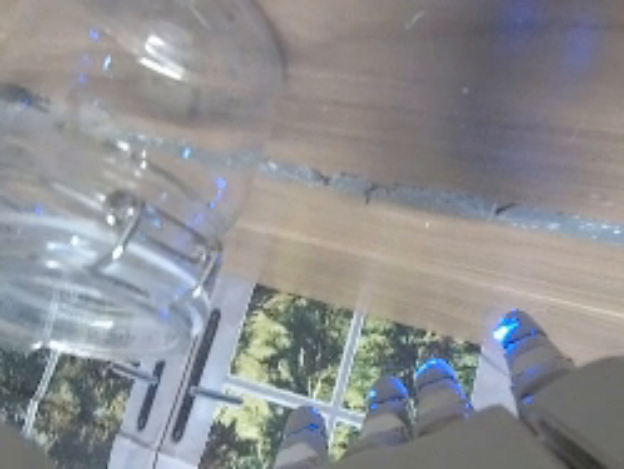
Point x=194, y=452 and point x=3, y=400: which of them is farther from the lens?
Options: point x=194, y=452 | point x=3, y=400

point x=3, y=400

How far off is point x=3, y=400 from point x=88, y=395?
Options: 7.2 inches | 4.5 inches

4.5 inches

What's the distance from my viewpoint to point x=306, y=23?
Options: 10.4 inches | 6.8 inches

6.8 inches

how far point x=194, y=452 from point x=487, y=264
Options: 14.1 inches | 6.4 inches

14.1 inches

Is point x=477, y=106 nearer to the camera than point x=68, y=405, or the other way round?
Options: point x=68, y=405 | point x=477, y=106

point x=477, y=106

Camera-to-point x=487, y=264 range?
Options: 11.6 inches | 20.9 inches | 6.5 inches

11.6 inches

What depth does the camera see point x=88, y=395 at?
Options: 49.9 inches | 10.8 inches | 23.2 inches

23.2 inches

Judging from the image, how far is point x=68, y=405 from point x=306, y=23?
Options: 21.3 inches | 11.9 inches | 38.3 inches

21.3 inches

